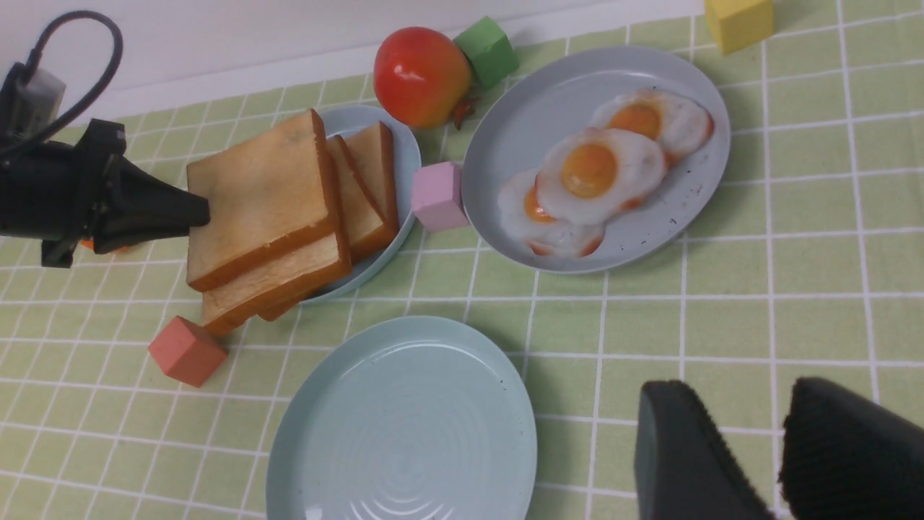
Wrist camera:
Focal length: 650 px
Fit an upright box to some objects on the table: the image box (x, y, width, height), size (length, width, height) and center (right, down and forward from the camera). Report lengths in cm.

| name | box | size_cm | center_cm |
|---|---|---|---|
| pink block | [411, 162, 58, 70] | [3.6, 3.4, 3.5] | [-1.3, -4.5, 48.3] |
| gray plate | [461, 46, 270, 228] | [17.7, 17.5, 1.7] | [8.8, -7.3, 46.0] |

